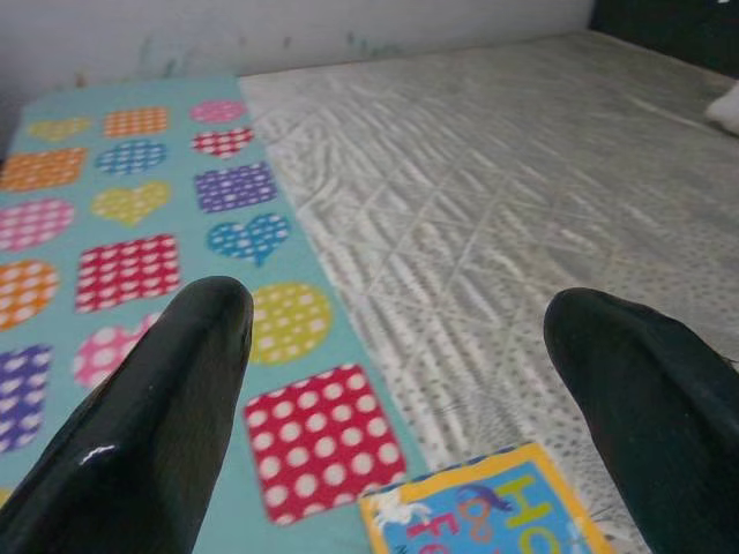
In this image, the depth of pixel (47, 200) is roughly 78.1 cm.
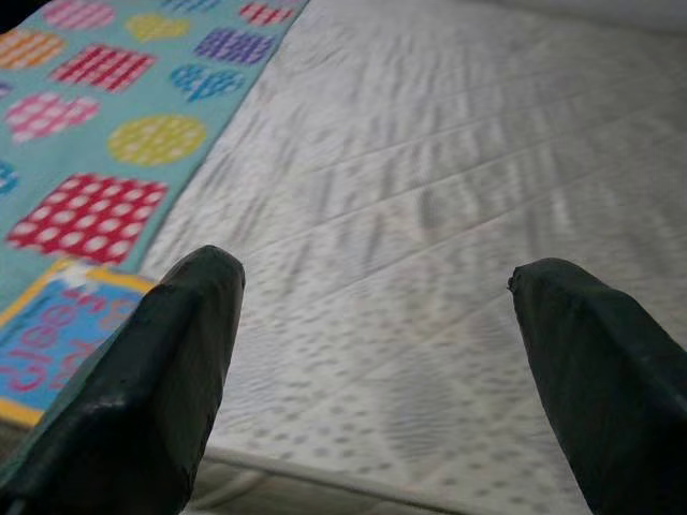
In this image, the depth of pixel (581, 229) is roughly 61.2 cm.
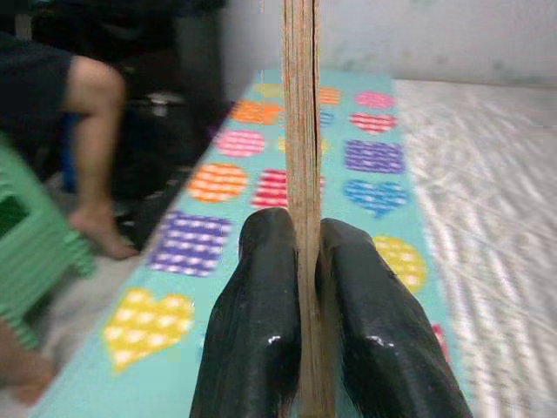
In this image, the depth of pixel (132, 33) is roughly 96.3 cm.
